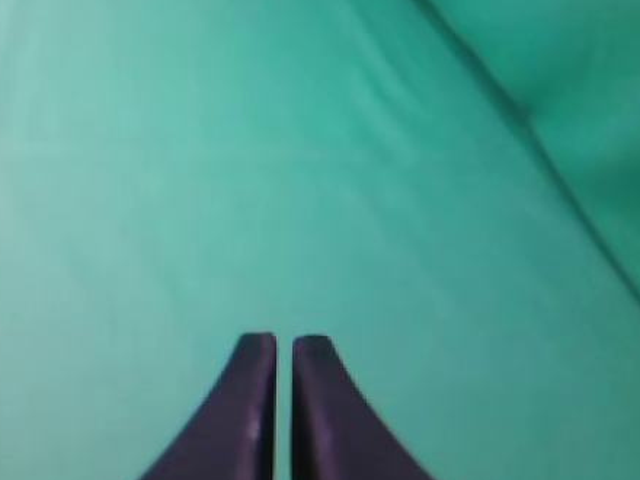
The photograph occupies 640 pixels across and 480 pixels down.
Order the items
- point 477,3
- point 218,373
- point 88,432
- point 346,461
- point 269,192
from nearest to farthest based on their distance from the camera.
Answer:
point 346,461 → point 88,432 → point 218,373 → point 269,192 → point 477,3

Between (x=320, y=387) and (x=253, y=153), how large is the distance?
1.033 ft

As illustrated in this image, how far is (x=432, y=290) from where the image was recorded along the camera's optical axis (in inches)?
13.56

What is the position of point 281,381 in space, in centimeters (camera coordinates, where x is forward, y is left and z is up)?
(29.6, 1.6, -5.7)

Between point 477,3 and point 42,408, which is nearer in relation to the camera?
point 42,408

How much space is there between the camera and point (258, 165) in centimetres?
39.6

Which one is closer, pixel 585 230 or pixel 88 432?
pixel 88 432

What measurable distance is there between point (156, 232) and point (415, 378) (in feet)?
0.46

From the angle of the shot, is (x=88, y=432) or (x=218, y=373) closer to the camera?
(x=88, y=432)

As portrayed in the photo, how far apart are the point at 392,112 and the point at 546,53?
9.6 centimetres

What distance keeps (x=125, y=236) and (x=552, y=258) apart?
0.21 m

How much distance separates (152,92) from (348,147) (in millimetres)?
128

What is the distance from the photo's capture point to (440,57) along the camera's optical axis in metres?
0.52

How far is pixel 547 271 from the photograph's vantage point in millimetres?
365

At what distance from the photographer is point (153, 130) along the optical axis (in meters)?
0.41

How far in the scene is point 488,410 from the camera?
0.980 ft

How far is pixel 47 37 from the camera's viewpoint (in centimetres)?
47.0

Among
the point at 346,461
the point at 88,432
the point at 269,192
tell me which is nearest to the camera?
the point at 346,461

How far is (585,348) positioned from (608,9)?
16.6 centimetres

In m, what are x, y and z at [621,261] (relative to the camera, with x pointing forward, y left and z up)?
(0.369, -0.149, -0.010)

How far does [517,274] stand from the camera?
1.180 ft

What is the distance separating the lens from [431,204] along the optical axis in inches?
15.43

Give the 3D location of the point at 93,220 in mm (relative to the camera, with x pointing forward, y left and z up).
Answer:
(347, 111, 10)
